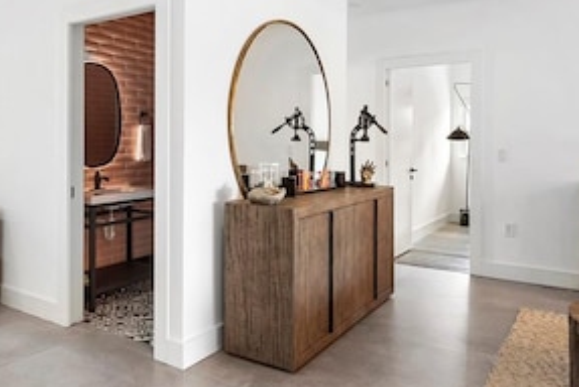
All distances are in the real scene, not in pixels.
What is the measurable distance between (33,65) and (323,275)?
8.35 ft

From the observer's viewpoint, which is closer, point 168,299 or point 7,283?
point 168,299

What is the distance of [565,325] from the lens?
4.14 m

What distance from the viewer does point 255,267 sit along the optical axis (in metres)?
3.12

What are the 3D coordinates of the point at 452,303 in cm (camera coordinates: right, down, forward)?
(126, 85, 462)

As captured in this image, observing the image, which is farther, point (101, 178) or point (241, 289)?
point (101, 178)

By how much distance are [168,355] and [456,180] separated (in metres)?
7.23

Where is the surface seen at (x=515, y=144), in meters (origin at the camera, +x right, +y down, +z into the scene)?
(2.07, -0.51, 5.33)

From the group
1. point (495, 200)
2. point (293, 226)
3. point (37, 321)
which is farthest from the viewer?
point (495, 200)

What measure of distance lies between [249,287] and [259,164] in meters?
0.89

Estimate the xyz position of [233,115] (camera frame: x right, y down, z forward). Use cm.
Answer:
(-39, -51, 334)

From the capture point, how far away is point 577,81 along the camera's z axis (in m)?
5.06

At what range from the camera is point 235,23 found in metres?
3.27

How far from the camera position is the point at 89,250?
392 cm

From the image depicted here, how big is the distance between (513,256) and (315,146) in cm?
233

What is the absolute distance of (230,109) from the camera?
131 inches

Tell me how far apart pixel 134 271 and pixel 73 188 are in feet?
4.55

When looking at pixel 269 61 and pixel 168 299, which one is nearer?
pixel 168 299

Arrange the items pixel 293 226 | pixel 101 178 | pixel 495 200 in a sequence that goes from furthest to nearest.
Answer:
1. pixel 495 200
2. pixel 101 178
3. pixel 293 226

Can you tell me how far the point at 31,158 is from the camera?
364cm

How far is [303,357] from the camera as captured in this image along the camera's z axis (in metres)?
3.18

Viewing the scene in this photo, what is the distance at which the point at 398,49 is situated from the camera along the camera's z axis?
5755 millimetres

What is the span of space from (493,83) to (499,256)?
167cm
